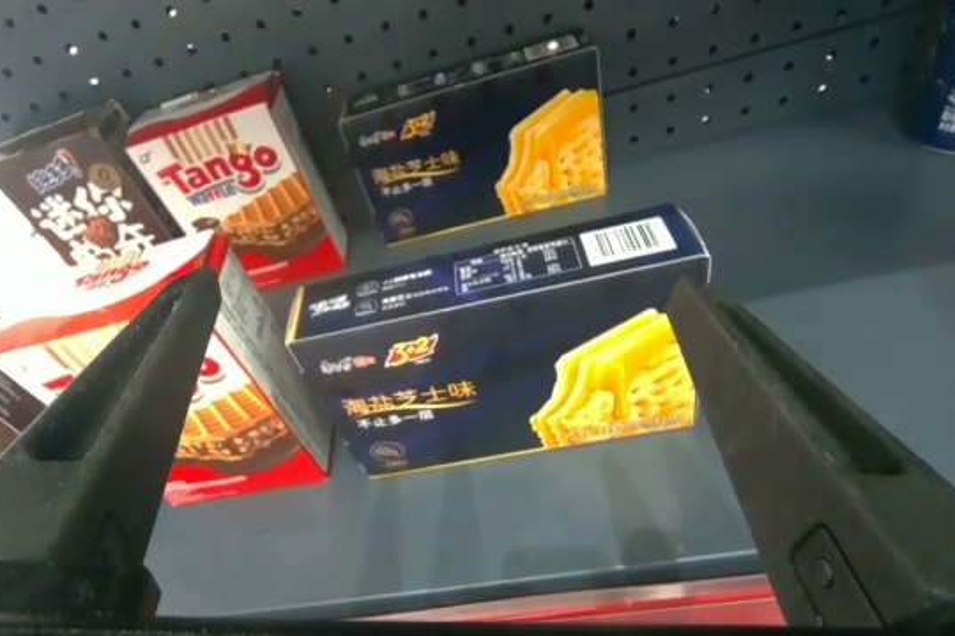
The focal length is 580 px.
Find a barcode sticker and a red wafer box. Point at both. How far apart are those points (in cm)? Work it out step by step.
Barcode sticker: pixel (635, 239), depth ≈ 21.4 cm
Red wafer box: pixel (253, 447), depth ≈ 27.8 cm
Gap in the image plane ≈ 18.1 cm
Depth gap = 27.8 − 21.4 = 6.4 cm
Distance = √(gap in the image plane² + depth gap²) = √(18.1² + 6.4²) = 19.2 cm
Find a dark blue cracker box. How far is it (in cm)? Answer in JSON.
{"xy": [487, 352], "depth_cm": 23.0}
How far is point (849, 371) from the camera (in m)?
0.267
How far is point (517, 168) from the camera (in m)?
0.386
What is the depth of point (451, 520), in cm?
27.0
